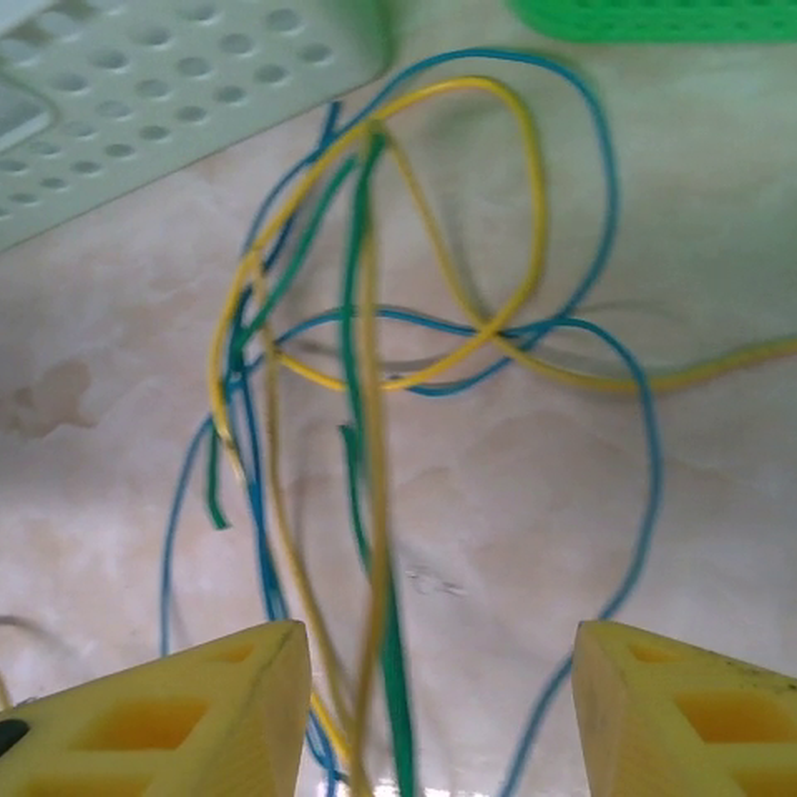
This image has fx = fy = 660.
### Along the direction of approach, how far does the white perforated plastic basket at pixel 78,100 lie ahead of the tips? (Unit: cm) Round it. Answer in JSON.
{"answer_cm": 13}

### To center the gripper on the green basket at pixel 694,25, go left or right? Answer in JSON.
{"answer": "right"}

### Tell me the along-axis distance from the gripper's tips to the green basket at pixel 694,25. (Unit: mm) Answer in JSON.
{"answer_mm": 114}

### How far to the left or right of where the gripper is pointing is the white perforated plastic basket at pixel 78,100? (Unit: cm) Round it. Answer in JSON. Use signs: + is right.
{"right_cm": -10}

